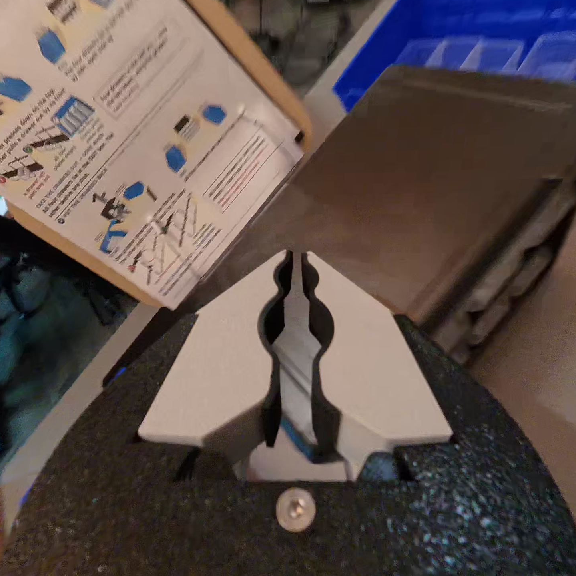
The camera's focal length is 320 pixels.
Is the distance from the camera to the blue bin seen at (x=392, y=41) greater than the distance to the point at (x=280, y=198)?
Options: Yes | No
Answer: Yes
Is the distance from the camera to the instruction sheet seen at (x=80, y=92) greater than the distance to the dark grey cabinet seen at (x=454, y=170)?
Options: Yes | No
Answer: Yes
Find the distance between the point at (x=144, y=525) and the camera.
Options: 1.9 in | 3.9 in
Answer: 1.9 in
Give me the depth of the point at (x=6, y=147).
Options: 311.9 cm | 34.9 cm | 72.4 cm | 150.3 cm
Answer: 34.9 cm
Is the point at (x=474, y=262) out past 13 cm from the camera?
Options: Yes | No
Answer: Yes
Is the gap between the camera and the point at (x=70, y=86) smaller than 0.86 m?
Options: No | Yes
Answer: Yes
